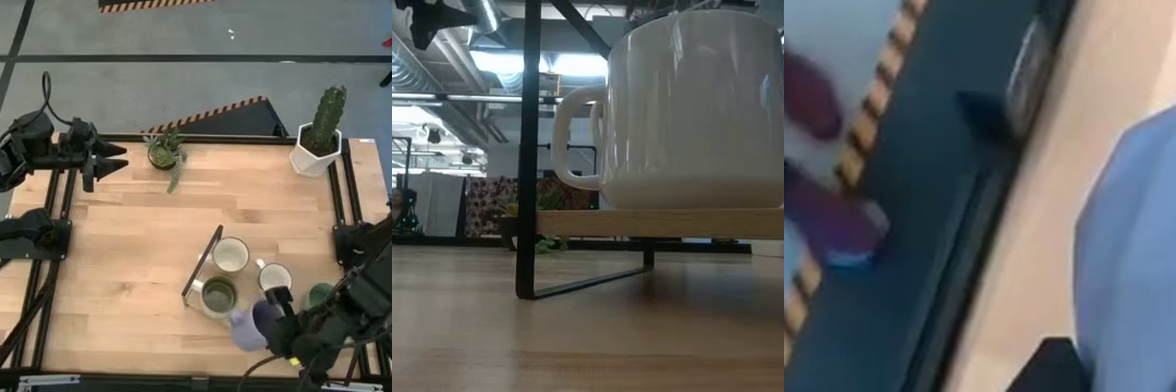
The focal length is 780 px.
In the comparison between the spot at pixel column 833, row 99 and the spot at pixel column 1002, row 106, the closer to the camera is the spot at pixel column 1002, row 106.
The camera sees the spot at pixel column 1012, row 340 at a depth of 36.9cm.
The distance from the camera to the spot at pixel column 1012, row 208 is 38.8cm.
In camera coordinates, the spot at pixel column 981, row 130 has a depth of 38.6cm.
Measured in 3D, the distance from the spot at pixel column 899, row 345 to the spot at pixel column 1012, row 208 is 8.8cm.
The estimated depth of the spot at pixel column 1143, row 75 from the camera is 39.5cm.
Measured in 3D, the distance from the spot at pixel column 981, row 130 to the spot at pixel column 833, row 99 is 105.5cm.
